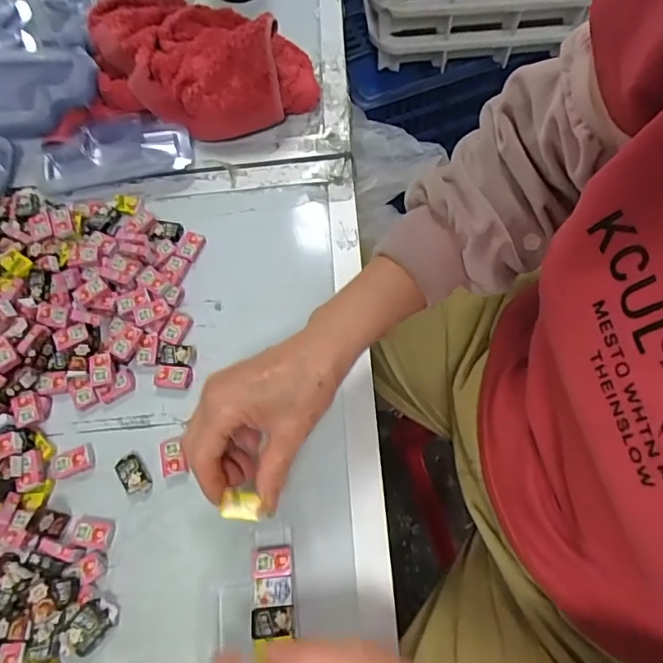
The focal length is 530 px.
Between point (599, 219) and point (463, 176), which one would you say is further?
point (463, 176)

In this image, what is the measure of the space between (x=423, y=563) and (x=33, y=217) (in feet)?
2.639

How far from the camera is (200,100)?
0.479 metres

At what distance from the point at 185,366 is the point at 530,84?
320 millimetres

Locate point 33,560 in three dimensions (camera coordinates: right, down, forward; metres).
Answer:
(-0.197, 0.151, 0.373)

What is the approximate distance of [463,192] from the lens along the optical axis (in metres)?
0.338

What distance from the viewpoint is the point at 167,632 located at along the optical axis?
1.217 ft

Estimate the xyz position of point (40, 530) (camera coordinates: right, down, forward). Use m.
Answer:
(-0.198, 0.135, 0.381)

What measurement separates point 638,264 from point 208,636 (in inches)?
13.50

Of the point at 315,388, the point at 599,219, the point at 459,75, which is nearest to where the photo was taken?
the point at 599,219

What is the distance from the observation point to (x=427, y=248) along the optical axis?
34.6cm

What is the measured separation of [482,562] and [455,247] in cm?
28.0

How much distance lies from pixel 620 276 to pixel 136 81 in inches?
18.20

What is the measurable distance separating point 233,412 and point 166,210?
9.85 inches

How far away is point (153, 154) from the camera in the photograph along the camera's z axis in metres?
0.504

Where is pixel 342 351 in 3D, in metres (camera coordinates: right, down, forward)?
(0.008, 0.012, 0.336)

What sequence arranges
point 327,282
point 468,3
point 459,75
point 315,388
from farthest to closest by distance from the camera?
1. point 459,75
2. point 468,3
3. point 327,282
4. point 315,388

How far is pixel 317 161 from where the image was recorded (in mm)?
497

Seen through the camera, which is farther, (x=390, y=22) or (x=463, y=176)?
(x=390, y=22)

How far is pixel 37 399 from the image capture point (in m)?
0.426

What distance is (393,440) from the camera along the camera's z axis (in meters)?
1.009

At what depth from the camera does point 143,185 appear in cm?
50.5
